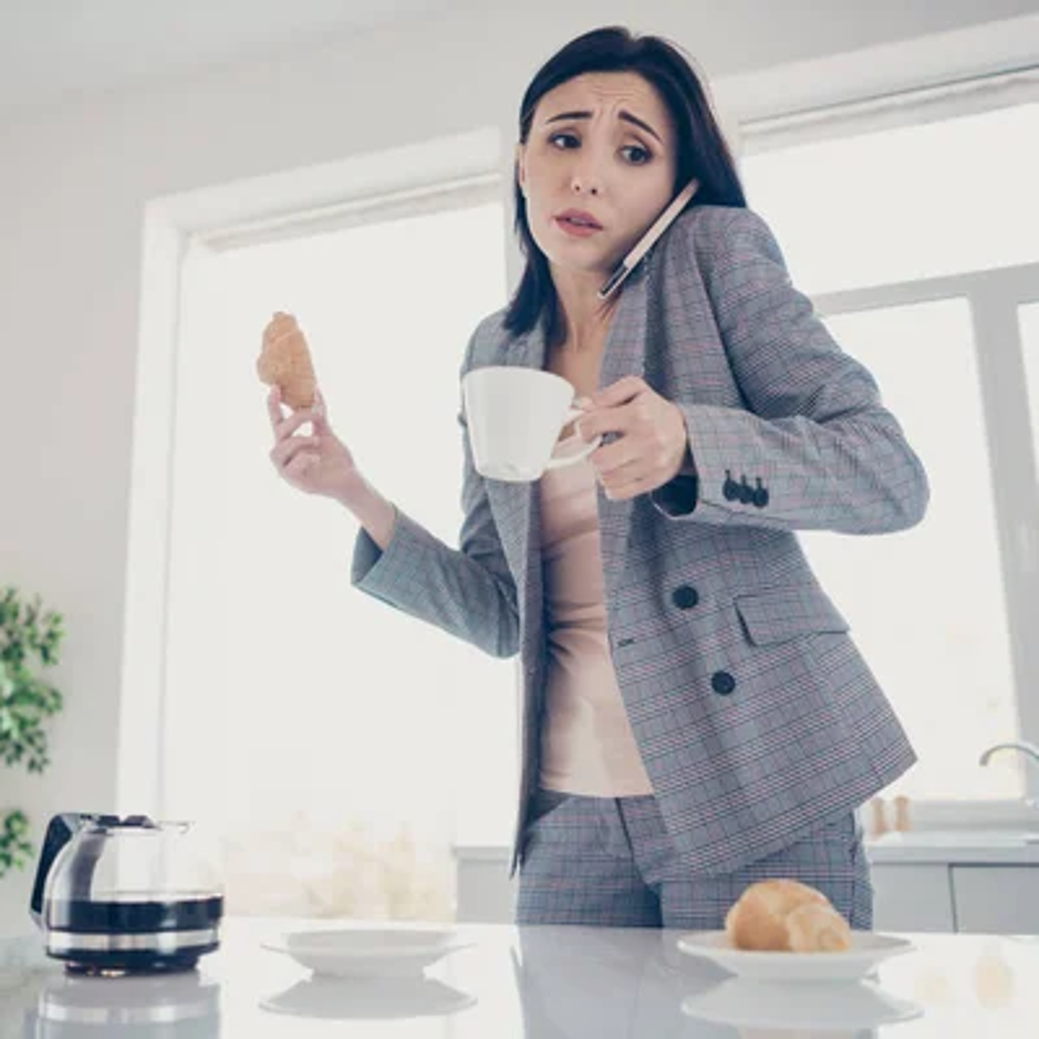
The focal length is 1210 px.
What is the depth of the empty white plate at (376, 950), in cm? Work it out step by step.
Opposite edges: (262, 944), (467, 943)
True size ≈ 11.7 cm
Apparent size = √((467 − 262)² + (944 − 943)²) = 205 px
Depth = focal length × true size / apparent size = 1210 × 11.7 / 205 = 69.1 cm
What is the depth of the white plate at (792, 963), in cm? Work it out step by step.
Opposite edges: (677, 949), (912, 949)
True size ≈ 11.5 cm
Apparent size = 912 − 677 = 235 px
Depth = focal length × true size / apparent size = 1210 × 11.5 / 235 = 59.2 cm
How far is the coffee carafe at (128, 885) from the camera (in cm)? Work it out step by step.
Opposite edges: (33, 894), (224, 894)
True size ≈ 12.1 cm
Apparent size = 224 − 33 = 191 px
Depth = focal length × true size / apparent size = 1210 × 12.1 / 191 = 76.7 cm
